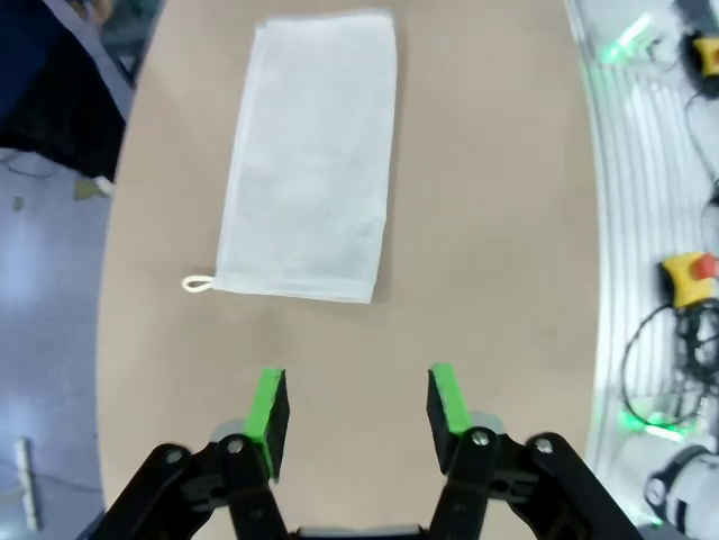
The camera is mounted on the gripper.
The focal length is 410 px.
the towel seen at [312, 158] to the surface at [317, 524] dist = 412 millimeters
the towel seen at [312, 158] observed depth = 437 millimeters
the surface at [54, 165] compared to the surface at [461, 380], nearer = The surface at [461, 380]
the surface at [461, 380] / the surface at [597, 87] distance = 572 millimeters
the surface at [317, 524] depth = 400 millimeters
